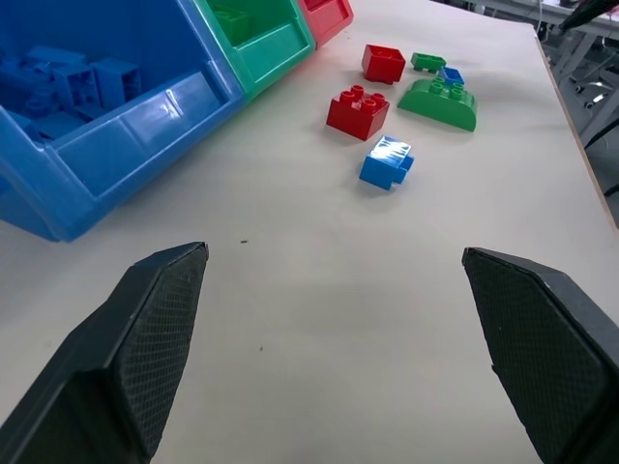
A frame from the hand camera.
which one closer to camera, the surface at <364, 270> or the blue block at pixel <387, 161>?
That's the surface at <364, 270>.

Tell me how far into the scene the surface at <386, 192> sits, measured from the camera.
The camera is 21.1 centimetres from the surface at <386, 192>.

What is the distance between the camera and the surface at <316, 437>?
10.6 centimetres.

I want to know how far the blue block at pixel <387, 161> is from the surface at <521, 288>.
Approximately 13.9 centimetres.

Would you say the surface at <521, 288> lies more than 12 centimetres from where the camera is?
No.

